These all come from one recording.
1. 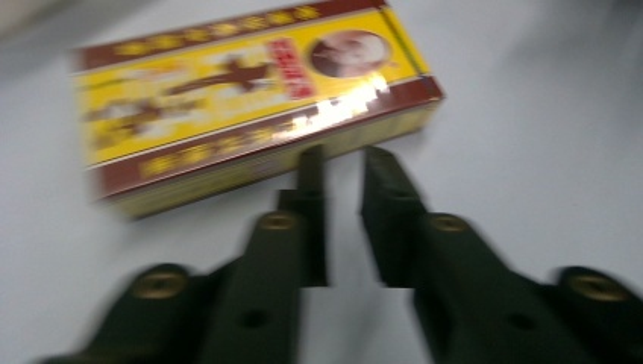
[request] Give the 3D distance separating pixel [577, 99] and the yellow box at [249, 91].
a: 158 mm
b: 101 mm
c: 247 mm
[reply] a: 158 mm
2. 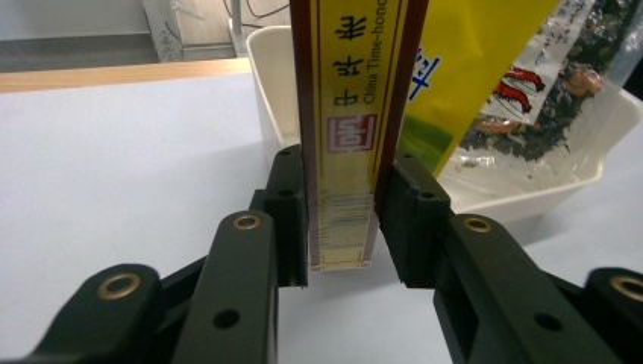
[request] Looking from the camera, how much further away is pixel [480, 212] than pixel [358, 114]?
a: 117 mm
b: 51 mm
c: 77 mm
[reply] a: 117 mm
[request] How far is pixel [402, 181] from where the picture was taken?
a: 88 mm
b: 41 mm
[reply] a: 88 mm
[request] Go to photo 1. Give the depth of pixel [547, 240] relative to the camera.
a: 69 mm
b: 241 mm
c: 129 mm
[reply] c: 129 mm
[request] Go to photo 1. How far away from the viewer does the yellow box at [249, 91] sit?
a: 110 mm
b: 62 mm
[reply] a: 110 mm
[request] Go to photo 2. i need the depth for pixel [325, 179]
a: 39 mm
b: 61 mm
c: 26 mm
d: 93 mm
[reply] d: 93 mm
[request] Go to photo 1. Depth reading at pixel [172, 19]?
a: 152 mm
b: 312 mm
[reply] a: 152 mm
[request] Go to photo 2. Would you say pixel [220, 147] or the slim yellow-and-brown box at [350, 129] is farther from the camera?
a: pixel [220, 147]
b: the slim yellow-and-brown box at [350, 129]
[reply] a: pixel [220, 147]
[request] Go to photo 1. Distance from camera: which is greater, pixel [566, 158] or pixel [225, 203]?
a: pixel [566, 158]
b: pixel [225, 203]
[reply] a: pixel [566, 158]
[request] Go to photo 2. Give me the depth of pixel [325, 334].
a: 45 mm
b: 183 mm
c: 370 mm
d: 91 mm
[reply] b: 183 mm
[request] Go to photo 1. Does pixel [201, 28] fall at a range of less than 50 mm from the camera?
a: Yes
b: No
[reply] b: No
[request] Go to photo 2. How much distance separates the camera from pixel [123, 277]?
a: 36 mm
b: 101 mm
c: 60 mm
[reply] c: 60 mm
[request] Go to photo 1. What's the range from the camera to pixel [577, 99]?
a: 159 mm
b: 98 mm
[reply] a: 159 mm
